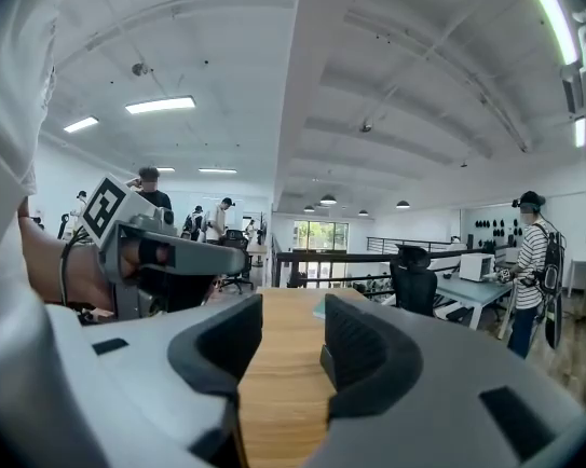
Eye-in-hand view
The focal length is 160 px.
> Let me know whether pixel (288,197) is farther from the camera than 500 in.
No.
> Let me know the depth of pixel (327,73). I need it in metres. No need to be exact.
1.81 m.
